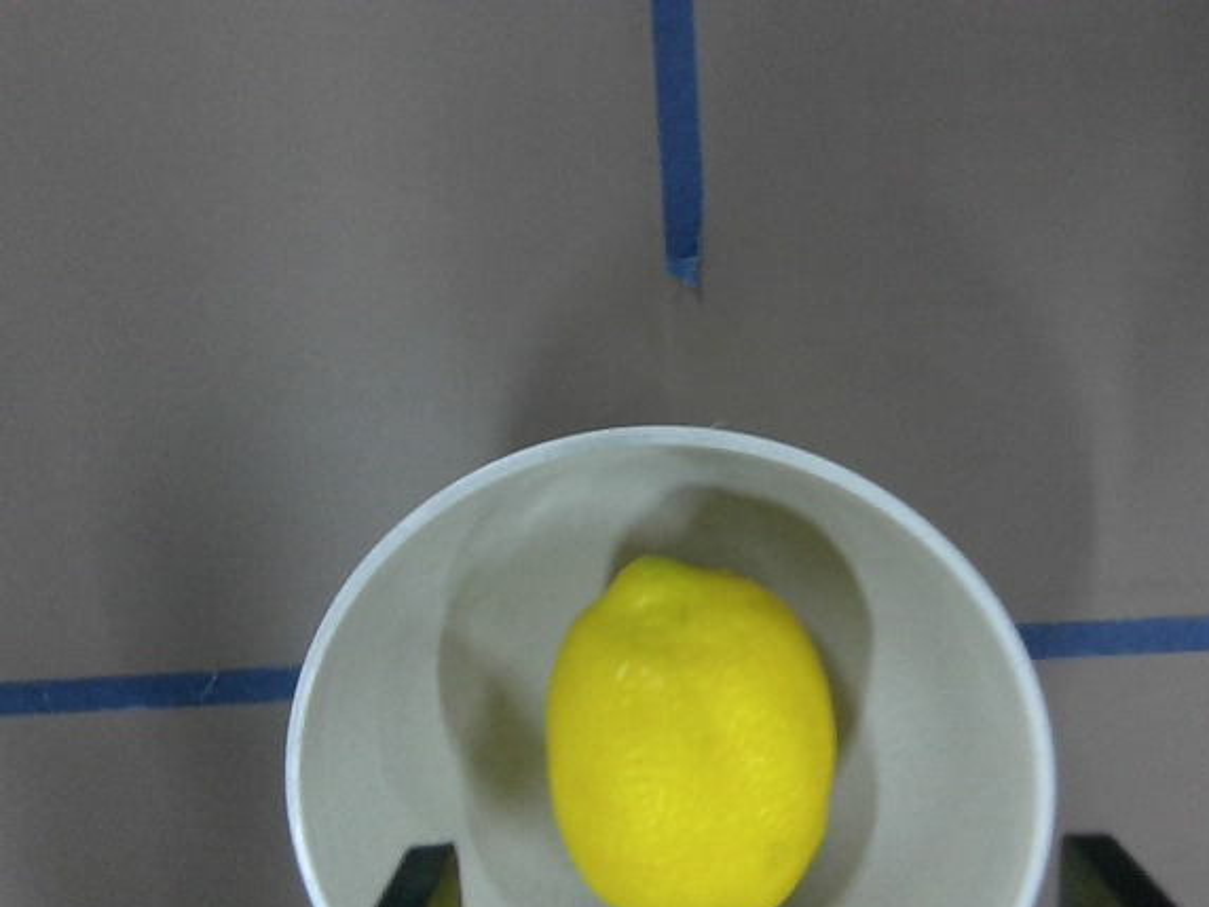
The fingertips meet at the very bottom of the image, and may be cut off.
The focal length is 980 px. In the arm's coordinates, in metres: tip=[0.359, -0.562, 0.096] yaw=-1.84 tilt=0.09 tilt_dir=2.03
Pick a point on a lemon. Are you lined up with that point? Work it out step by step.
Lemon: pixel (687, 717)
Where the gripper would land: (753, 752)
Offset right in the image ≈ -0.014 m
Offset up in the image ≈ 0.008 m
Image right, in the arm's axes = (cos(yaw), sin(yaw)) = (cos(-1.84), sin(-1.84)) = (-0.266, -0.964)
Image up, in the arm's axes = (-sin(yaw), cos(yaw)) = (0.964, -0.266)
Move = offset right · image right + offset up · image up = -0.014 · (-0.266, -0.964) + 0.008 · (0.964, -0.266) = (0.011, 0.011) m
Target = tip + move = (0.359, -0.562) + (0.011, 0.011) = (0.370, -0.551) m
Length of the move = √(0.011² + 0.011²) = 0.016 m
Lined up (within 0.02 m)? 0.016 < 0.02, so yes
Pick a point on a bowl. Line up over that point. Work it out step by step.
Bowl: pixel (415, 738)
Where the gripper would land: (753, 752)
Offset right in the image ≈ -0.079 m
Offset up in the image ≈ -0.005 m
Image right, in the arm's axes = (cos(yaw), sin(yaw)) = (cos(-1.84), sin(-1.84)) = (-0.266, -0.964)
Image up, in the arm's axes = (-sin(yaw), cos(yaw)) = (0.964, -0.266)
Move = offset right · image right + offset up · image up = -0.079 · (-0.266, -0.964) + (-0.005) · (0.964, -0.266) = (0.016, 0.077) m
Target = tip + move = (0.359, -0.562) + (0.016, 0.077) = (0.375, -0.485) m
Length of the move = √(0.016² + 0.077²) = 0.079 m
Lined up before the move (within 0.02 m)? 0.079 ≥ 0.02, so no
